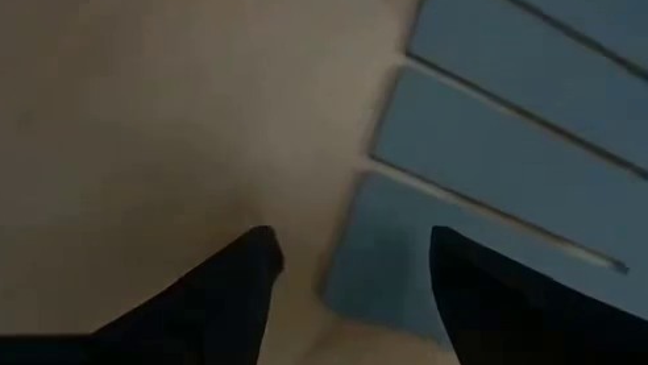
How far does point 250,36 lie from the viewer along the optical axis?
119mm

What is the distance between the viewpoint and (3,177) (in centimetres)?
10.0

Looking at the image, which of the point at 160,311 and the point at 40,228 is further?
the point at 40,228

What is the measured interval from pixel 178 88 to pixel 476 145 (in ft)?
0.300

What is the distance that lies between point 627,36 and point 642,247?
0.249 feet

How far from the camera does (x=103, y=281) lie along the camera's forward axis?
10.6 centimetres

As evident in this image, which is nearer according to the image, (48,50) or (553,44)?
(48,50)

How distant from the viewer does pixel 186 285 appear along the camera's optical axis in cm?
7.1

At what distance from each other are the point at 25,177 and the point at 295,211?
6.8cm

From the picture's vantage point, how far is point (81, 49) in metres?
0.106

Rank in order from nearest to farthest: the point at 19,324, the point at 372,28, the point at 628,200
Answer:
1. the point at 19,324
2. the point at 372,28
3. the point at 628,200

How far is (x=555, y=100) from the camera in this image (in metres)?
0.145

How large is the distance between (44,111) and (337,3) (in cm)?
8.4

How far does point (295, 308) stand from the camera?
0.120 m

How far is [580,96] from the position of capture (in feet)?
0.483

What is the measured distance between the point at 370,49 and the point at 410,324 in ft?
0.275

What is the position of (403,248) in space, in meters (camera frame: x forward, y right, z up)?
(0.129, 0.024, -0.020)

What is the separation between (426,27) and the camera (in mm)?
131

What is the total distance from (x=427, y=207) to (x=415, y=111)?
3.0cm

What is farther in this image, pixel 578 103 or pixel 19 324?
pixel 578 103

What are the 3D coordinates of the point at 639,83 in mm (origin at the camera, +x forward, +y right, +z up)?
(154, 114, 36)

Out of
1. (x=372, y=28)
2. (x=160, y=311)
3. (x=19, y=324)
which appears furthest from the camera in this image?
(x=372, y=28)

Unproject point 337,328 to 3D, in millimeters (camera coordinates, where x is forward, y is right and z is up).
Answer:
(124, 4, -42)
